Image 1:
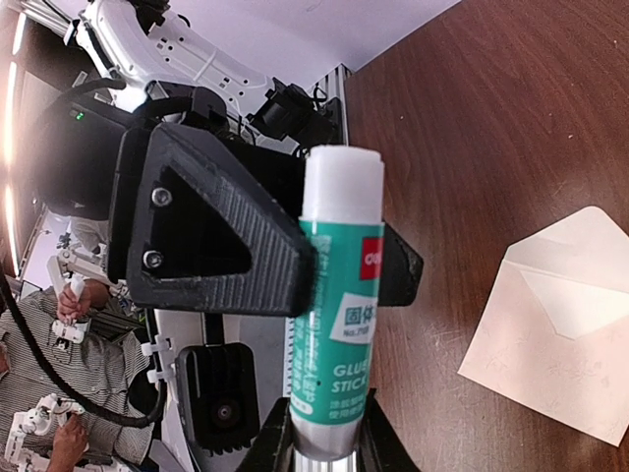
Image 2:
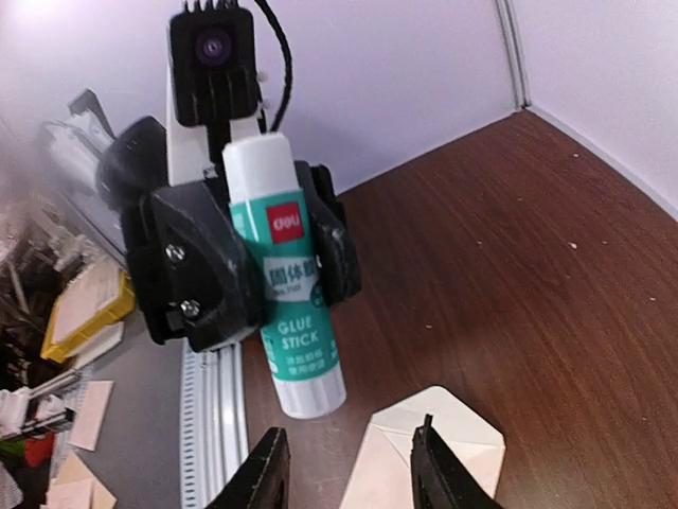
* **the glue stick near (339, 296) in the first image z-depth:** 68 mm
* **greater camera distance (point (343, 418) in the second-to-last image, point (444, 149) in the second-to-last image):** point (444, 149) in the second-to-last image
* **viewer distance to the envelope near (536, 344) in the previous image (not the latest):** 225 mm
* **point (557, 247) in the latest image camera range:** 445 mm
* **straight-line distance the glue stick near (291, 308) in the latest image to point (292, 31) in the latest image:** 628 mm
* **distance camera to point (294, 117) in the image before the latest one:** 486 mm
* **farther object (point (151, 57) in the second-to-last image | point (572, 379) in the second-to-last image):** point (151, 57) in the second-to-last image
